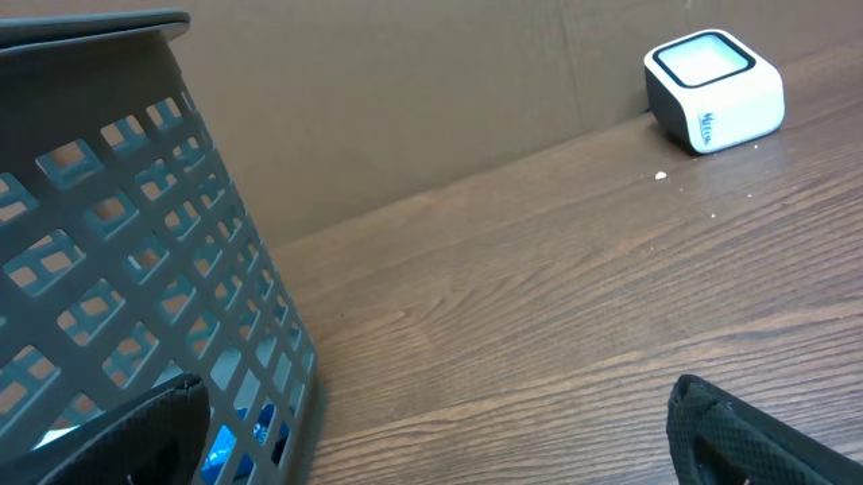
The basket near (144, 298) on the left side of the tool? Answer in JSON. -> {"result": true}
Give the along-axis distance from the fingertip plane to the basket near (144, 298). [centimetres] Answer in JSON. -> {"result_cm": 8.4}
